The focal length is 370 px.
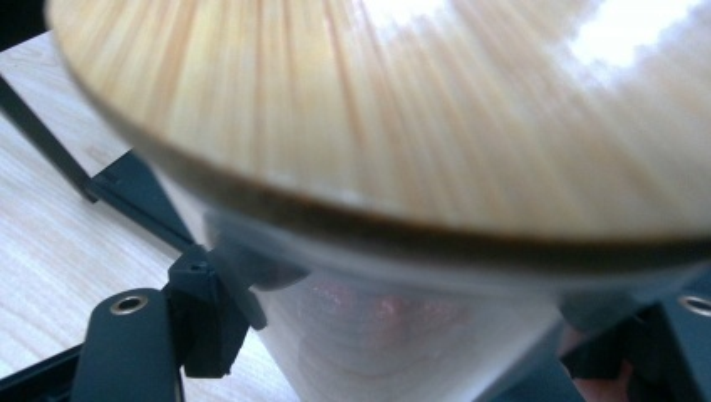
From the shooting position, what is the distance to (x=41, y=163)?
24.9 centimetres

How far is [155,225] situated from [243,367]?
97 mm

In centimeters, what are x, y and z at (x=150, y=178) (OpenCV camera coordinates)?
(-13.0, -1.5, 23.1)

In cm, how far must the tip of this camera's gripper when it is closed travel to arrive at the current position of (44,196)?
24.0

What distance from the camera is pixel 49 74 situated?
1.004 feet

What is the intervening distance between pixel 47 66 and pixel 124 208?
201 mm

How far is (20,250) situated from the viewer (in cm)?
20.9

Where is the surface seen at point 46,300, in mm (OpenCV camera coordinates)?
(-165, 53, 193)

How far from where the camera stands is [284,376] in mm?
177

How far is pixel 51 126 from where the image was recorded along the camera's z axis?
270 millimetres

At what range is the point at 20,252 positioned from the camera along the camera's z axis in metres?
0.209

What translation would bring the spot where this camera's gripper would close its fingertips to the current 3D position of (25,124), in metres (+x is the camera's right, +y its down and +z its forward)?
(-0.171, -0.046, 0.066)

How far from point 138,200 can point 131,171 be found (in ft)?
0.084

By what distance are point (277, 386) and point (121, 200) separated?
0.144 meters

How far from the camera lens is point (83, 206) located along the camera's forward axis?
0.229 m

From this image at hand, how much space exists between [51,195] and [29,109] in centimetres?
7.8

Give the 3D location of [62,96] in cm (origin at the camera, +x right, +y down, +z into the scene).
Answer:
(-23.4, -8.5, 29.1)

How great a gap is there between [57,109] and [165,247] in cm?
16.7

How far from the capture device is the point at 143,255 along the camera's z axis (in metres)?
0.211

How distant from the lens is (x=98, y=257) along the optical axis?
0.209 m

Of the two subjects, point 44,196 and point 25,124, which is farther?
point 44,196
